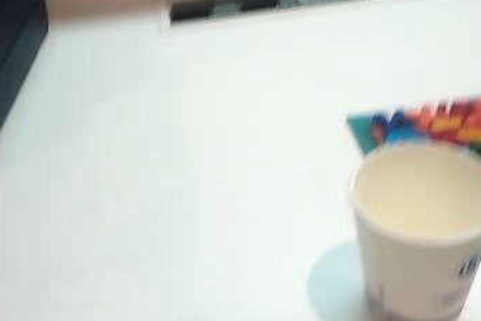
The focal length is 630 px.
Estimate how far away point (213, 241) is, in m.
0.400
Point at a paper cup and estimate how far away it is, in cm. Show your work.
Position in the image: (429, 199)
Edge pixels: (420, 142), (449, 318)
Apparent span = sqrt((449 - 420)^2 + (318 - 142)^2) = 178 px
Actual span: about 9.2 cm
Depth = focal length * actual span / apparent span = 630 * 9.2 / 178 = 32.6 cm
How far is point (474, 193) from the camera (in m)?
0.328
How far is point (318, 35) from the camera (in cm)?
61.8
